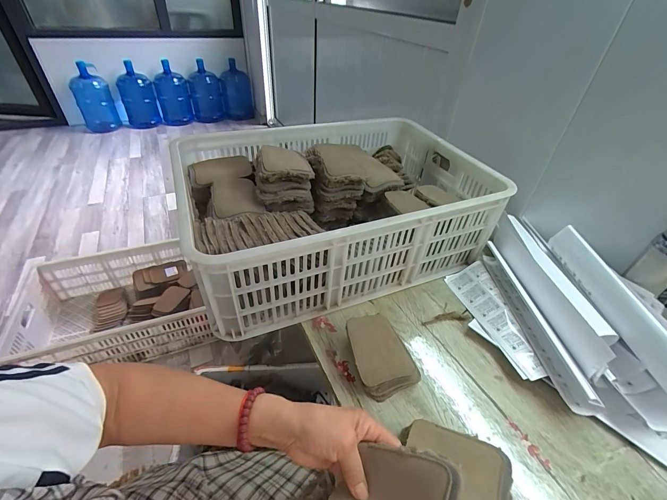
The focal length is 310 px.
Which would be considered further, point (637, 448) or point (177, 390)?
point (637, 448)

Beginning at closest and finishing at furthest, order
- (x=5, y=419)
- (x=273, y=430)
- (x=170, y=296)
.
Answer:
(x=5, y=419), (x=273, y=430), (x=170, y=296)

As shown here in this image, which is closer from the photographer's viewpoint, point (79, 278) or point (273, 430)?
point (273, 430)

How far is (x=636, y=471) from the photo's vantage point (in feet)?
1.411

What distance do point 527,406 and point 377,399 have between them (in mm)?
235

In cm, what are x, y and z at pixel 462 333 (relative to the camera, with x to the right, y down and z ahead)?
(23.8, 15.5, 58.2)

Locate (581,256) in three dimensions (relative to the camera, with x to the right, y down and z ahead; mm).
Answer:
(473, 12, 599)

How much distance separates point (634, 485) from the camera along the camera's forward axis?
1.369ft

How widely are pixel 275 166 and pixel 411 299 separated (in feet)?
1.226

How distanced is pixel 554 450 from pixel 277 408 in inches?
15.94

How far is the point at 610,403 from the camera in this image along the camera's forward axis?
1.626ft

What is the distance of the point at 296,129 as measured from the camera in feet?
2.588

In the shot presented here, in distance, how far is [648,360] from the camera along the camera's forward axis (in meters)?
0.476

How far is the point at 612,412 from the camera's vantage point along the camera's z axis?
0.485 meters

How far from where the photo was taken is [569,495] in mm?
403

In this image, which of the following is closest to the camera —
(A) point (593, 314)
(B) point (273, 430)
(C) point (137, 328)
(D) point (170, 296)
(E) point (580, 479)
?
(B) point (273, 430)

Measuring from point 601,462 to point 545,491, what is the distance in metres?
0.103

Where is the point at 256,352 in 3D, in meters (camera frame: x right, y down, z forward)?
(-0.222, 0.293, 0.903)

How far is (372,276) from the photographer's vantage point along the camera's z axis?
58.7 centimetres

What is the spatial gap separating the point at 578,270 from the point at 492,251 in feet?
0.554

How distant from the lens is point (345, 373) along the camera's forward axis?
1.679 ft

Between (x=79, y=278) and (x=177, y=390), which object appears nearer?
(x=177, y=390)

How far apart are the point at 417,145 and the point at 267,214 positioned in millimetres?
533
